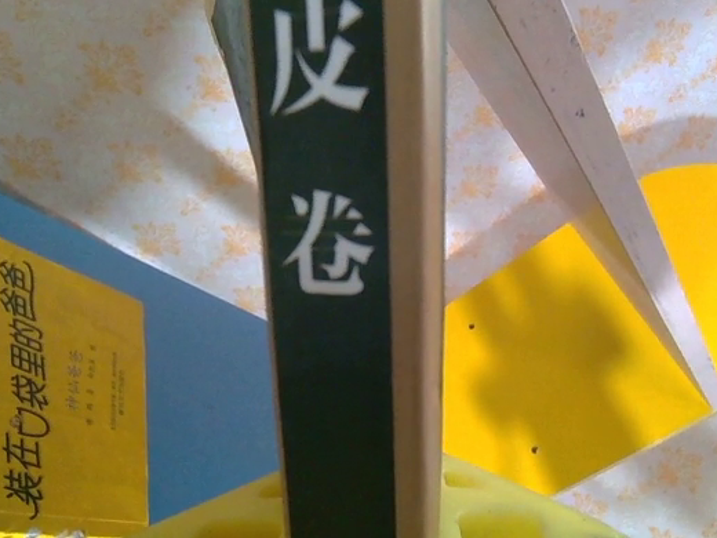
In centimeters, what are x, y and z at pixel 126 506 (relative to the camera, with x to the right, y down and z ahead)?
(-10.7, 11.0, 24.9)

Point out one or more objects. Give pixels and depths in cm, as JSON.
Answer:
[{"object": "held book", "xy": [334, 298], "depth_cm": 4.8}, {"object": "side panel", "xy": [589, 367], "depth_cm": 42.4}]

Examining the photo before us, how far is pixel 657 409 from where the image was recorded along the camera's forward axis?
38.5cm

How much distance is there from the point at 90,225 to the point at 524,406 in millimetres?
474

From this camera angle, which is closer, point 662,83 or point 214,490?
point 214,490

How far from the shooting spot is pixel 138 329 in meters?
0.321

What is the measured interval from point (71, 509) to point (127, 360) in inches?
3.51

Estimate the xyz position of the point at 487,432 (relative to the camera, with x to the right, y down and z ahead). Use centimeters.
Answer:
(11.1, 14.0, 45.7)

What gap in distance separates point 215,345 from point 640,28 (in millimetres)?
525

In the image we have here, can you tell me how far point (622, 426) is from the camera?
0.395 metres

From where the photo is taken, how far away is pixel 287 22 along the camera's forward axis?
1.71 inches

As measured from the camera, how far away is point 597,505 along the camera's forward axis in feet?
2.146

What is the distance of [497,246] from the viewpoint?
2.377 feet

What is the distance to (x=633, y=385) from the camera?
1.314ft

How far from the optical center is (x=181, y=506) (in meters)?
0.288

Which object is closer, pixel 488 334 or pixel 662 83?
pixel 488 334

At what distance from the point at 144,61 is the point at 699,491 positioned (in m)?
0.734

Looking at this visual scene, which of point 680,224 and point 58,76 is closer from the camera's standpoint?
point 680,224
